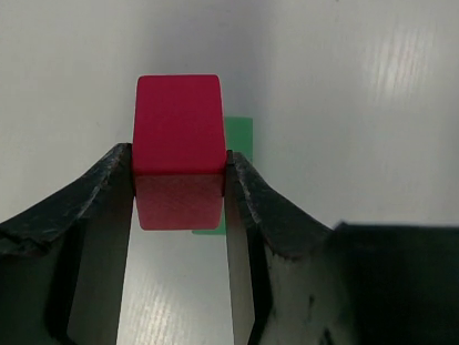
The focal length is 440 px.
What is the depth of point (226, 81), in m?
0.301
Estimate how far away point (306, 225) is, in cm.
8.3
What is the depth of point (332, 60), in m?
0.306
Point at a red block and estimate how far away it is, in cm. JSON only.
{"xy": [179, 123], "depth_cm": 14.7}
